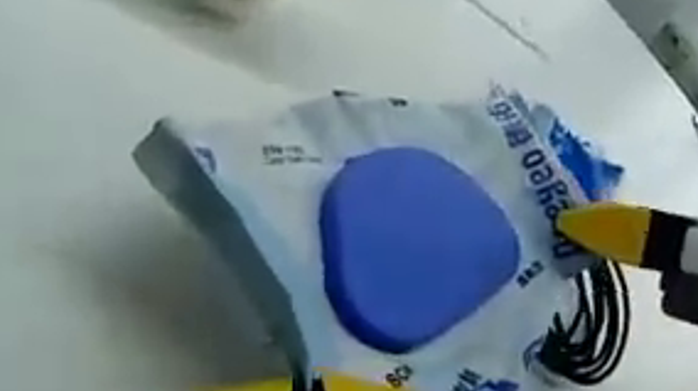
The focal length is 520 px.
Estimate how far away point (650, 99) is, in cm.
81.8
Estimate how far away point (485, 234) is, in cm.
18.9
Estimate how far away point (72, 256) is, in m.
0.153
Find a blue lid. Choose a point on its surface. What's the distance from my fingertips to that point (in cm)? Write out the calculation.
Where the fingertips would meet: pixel (299, 354), depth ≈ 12.4 cm
Blue lid: pixel (421, 247), depth ≈ 16.9 cm
Ahead = object depth − fingertip depth = 16.9 − 12.4 = 4.5 cm
Right of the fingertips ≈ 4.0 cm
Down from the fingertips ≈ -1.9 cm
Straight-line distance = √(ahead² + right² + down²) = √(4.5² + 4.0² + (-1.9)²) = 6.3 cm
